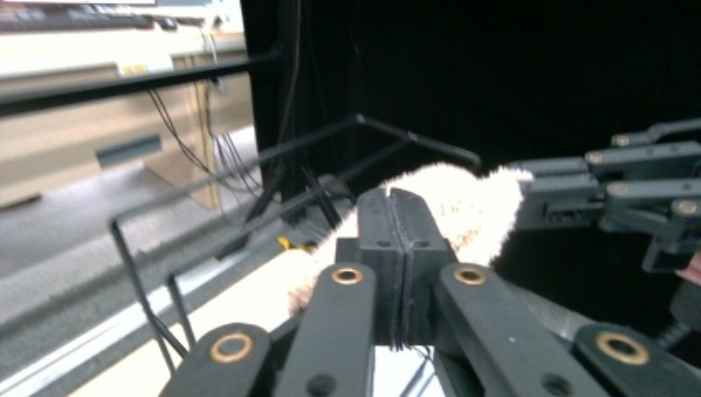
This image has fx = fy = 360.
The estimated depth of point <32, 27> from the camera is 1039 mm.
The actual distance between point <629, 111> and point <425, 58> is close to 547 mm.
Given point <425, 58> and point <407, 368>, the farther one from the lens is point <425, 58>.
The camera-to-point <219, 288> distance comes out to 1262 mm.
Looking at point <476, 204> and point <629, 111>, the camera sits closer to point <476, 204>.
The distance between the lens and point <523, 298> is 1260 mm.
